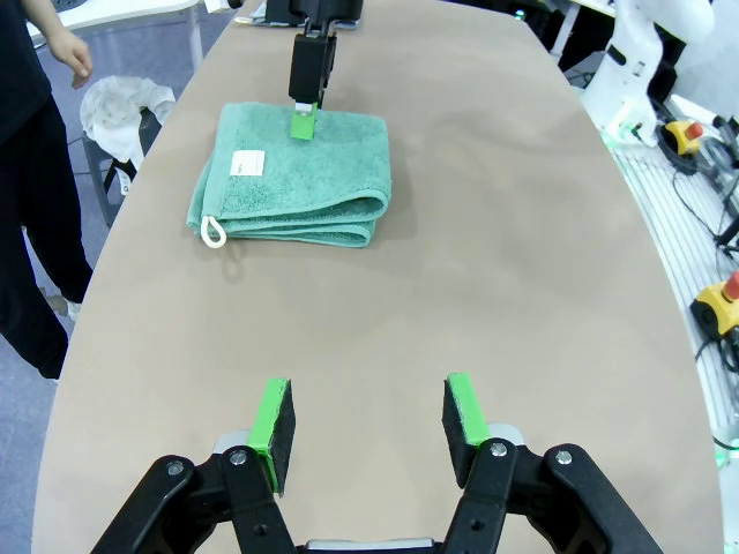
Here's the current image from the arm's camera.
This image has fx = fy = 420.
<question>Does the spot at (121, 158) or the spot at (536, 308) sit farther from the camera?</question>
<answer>The spot at (121, 158)</answer>
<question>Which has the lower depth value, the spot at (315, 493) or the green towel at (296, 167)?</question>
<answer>The spot at (315, 493)</answer>
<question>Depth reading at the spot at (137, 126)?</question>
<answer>Approximately 1114 mm</answer>
